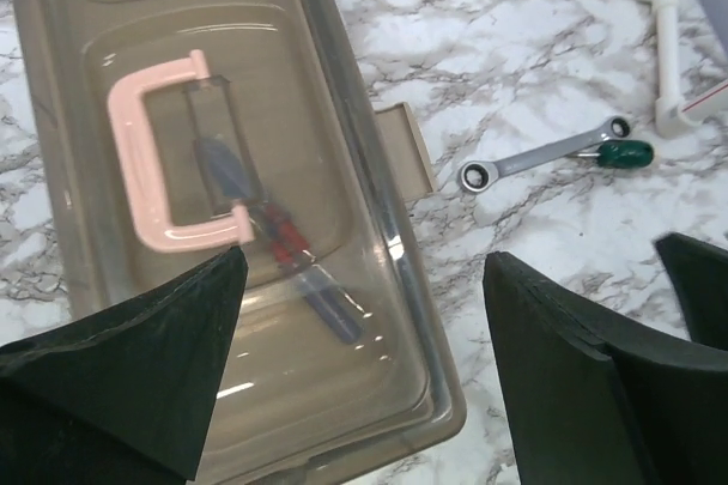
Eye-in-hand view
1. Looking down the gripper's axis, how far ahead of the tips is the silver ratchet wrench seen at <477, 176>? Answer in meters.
0.278 meters.
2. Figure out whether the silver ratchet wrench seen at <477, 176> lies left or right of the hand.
Right, no doubt.
